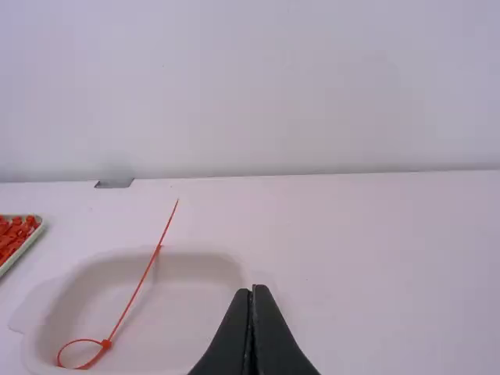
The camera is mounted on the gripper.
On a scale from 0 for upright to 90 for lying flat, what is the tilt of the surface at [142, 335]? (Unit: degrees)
90°
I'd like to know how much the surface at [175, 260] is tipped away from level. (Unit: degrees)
74°
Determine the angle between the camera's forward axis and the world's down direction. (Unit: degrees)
60°
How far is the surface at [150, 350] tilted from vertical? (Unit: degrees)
89°
